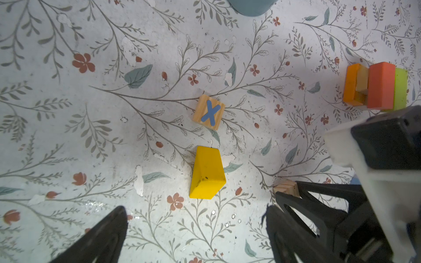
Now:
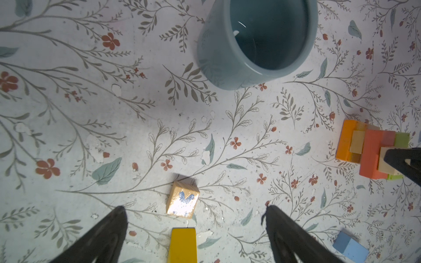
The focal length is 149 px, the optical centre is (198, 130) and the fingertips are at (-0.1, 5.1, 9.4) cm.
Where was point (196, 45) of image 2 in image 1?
out of view
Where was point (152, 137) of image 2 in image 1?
[181, 50]
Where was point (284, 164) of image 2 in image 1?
[298, 98]
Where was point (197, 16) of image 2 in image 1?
out of view
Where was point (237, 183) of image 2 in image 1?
[257, 110]
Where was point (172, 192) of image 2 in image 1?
[198, 107]
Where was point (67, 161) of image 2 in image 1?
[102, 59]
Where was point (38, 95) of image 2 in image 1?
out of view
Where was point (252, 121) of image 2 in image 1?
[269, 52]
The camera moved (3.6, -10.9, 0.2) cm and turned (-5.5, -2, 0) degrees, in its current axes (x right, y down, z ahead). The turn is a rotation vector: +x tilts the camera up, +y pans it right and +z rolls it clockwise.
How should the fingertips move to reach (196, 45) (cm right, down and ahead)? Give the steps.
In image 1: out of view, so can't triangulate
Depth by eye ≈ 16.2 cm
Right of the camera ≈ -0.2 cm
Down from the camera ≈ -8.6 cm
From the fingertips = (right, down, depth) − fingertips = (-0.2, -8.6, 16.2) − (-0.1, 5.1, 9.4) = (-0.1, -13.7, 6.8) cm
Between the fingers? no
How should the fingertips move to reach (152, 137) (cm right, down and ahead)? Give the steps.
In image 1: (181, 50)
Lens distortion: small
Without the rotation = (181, 50) rotated by (5.5, 2, 0) degrees = (185, 31)
Disparity in y = 31 − 137 = -106 px
Pixels from centre = 31 − 130 = -99 px
Depth = (focal length × move down − pixels from centre × move ahead) / disparity = (149 × (-10.9) − (-99) × 0.2) / (-106) = (-1624.1 − (-19.8)) / (-106) = -1604.3 / (-106) = 15.1 cm
Right of the camera = (x − centre x) × depth / focal length = (152 − 198) × 15.1 / 149 = -4.7 cm
Down from the camera = (y − centre y) × depth / focal length = (137 − 130) × 15.1 / 149 = 0.7 cm
From the fingertips = (right, down, depth) − fingertips = (-4.7, 0.7, 15.1) − (-0.1, 5.1, 9.4) = (-4.6, -4.4, 5.7) cm
Between the fingers? no
